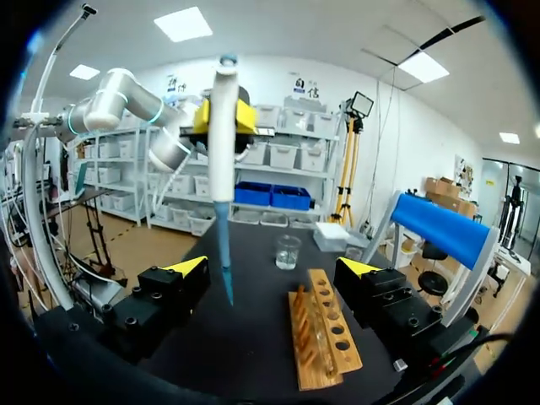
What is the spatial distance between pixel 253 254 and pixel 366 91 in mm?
2844

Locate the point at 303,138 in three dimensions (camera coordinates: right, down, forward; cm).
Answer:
(37.2, -73.9, 213.9)

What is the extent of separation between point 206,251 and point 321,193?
210.8cm

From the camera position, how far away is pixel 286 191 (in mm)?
2264

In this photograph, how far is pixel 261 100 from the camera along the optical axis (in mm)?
2186

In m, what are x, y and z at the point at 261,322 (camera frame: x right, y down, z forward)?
(-0.025, 0.248, 0.289)

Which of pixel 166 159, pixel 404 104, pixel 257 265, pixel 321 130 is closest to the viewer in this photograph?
pixel 166 159

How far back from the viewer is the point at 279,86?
2.140 metres

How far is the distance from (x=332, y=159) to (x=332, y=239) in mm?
1733

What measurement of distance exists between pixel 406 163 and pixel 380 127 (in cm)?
78.7

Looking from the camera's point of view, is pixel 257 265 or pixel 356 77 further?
pixel 356 77

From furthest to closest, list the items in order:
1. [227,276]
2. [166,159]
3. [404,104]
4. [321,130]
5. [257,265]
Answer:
[404,104]
[321,130]
[257,265]
[166,159]
[227,276]

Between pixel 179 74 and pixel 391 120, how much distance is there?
11.453ft

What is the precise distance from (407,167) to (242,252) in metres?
3.094

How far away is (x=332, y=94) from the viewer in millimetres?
2160

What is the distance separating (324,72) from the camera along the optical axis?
6.812ft

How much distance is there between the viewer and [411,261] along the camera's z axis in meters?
1.803

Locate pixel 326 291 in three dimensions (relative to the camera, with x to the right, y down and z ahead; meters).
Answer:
(0.099, 0.175, 0.288)

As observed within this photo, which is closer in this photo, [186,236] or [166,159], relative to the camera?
[166,159]

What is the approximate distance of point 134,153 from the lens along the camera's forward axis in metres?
1.880

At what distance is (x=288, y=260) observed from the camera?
18.65 inches

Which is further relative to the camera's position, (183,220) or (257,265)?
(183,220)

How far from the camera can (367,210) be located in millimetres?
2529
